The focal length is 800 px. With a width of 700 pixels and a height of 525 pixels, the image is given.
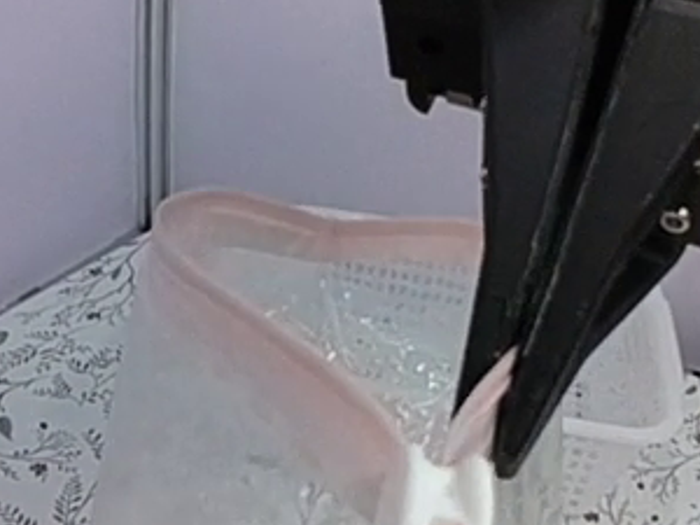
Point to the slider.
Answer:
[432,521]

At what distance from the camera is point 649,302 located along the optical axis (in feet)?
2.00

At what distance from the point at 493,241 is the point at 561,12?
40 millimetres

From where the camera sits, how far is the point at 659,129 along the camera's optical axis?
0.11m

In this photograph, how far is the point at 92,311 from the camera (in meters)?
0.73

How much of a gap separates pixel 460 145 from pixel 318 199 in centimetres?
17.5

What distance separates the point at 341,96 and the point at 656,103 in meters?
0.73

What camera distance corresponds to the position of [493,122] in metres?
0.12

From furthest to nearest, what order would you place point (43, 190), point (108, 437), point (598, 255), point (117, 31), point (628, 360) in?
point (117, 31) > point (43, 190) > point (628, 360) > point (108, 437) > point (598, 255)

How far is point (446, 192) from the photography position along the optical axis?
0.82m

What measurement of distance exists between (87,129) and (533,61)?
30.10 inches

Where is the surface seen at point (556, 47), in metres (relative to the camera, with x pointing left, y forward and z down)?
(-0.033, 0.123, -0.035)

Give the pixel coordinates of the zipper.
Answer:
(292, 374)

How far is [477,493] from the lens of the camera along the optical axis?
0.347ft

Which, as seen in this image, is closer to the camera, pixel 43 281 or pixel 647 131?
pixel 647 131

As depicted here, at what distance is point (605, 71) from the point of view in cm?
12.6

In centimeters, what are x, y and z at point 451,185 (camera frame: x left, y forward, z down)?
(-10.5, 81.8, -8.0)

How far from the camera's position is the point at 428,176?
82.3 centimetres

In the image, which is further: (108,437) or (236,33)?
(236,33)
